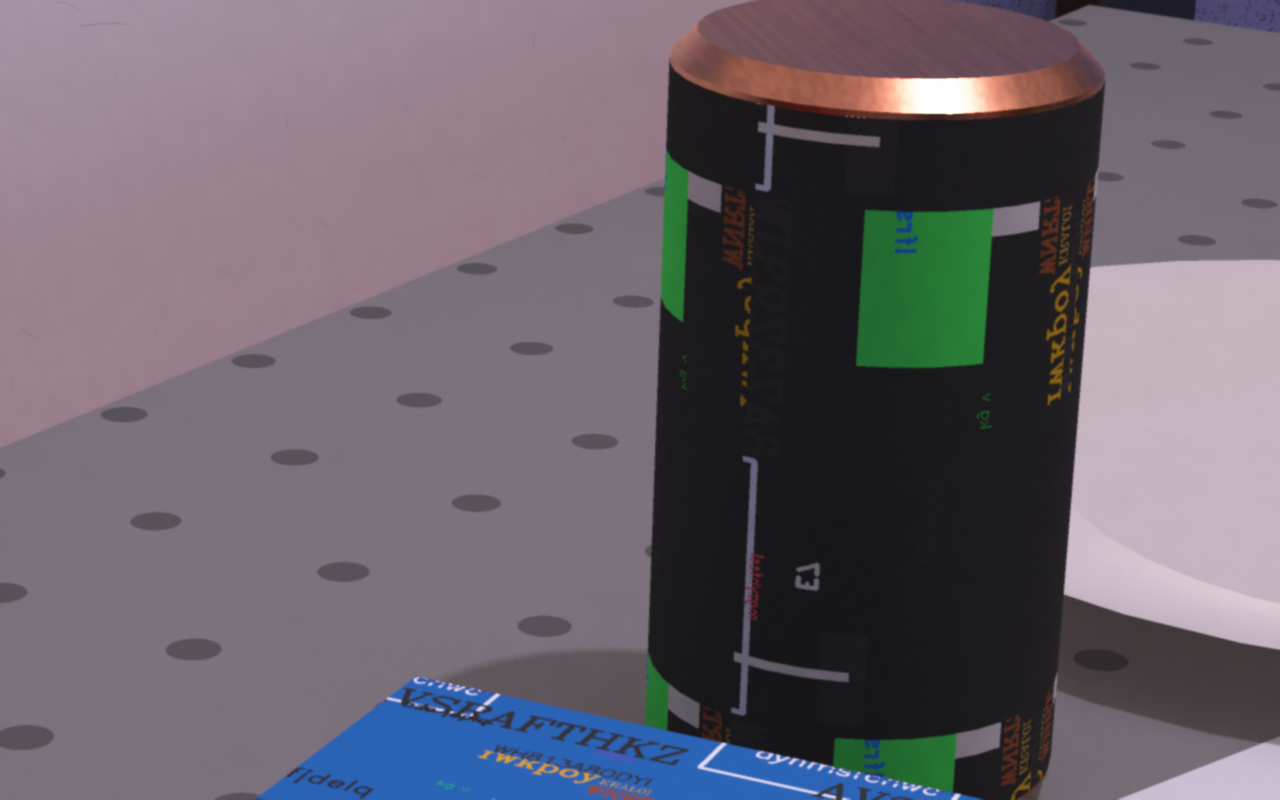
A string stretched from the can located at (x=871, y=384) to pixel (x=1267, y=335) would measure 0.274 metres.
A string stretched from pixel (x=678, y=388) to pixel (x=645, y=601) would measure 0.107 metres.
A string stretched from pixel (x=965, y=687) to pixel (x=1062, y=454) would measure 0.039 metres.
A string stretched from pixel (x=697, y=293) to pixel (x=1054, y=289) would measure 0.053 metres.
The depth of the can located at (x=871, y=384) is 0.479 metres.
Along the camera's viewing axis, pixel (x=678, y=388) is 0.500 metres out.
The picture puts pixel (x=697, y=293) at a depth of 0.491 metres.
Between pixel (x=645, y=601) and pixel (x=1062, y=454), the lens is nearest to pixel (x=1062, y=454).
